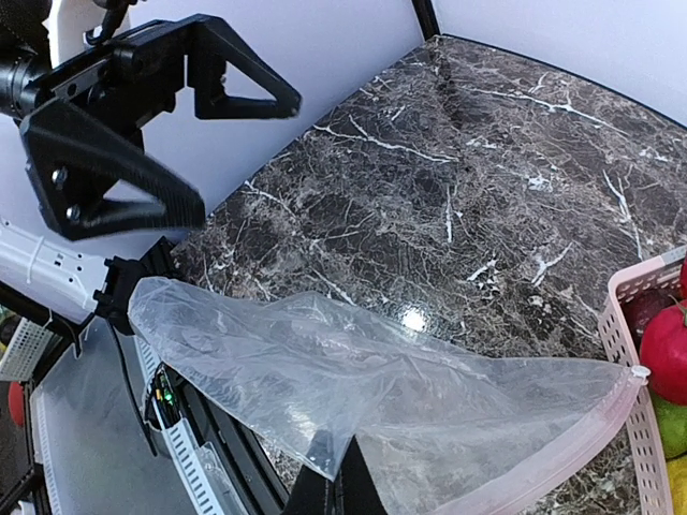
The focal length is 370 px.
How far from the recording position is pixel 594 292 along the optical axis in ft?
1.031

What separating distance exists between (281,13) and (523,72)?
0.422 meters

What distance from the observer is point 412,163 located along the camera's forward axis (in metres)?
0.500

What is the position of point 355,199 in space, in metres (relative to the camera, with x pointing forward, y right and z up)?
(0.509, 0.031, 0.083)

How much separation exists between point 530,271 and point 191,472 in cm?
46.7

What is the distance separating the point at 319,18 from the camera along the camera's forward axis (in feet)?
1.866

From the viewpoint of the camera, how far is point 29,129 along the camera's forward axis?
0.094 m

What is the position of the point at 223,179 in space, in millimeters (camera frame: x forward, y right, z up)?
(655, -204, 147)

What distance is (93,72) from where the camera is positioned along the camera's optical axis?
0.437 ft

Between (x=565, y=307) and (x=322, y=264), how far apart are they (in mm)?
296

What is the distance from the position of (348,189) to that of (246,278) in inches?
7.65

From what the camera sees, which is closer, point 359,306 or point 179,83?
point 179,83

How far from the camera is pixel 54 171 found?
4.43 inches

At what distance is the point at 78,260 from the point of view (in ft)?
1.252

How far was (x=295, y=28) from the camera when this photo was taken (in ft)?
1.829

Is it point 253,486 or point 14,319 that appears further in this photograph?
point 14,319

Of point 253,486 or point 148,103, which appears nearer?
point 148,103

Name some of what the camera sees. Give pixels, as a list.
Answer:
- zipper [574, 449]
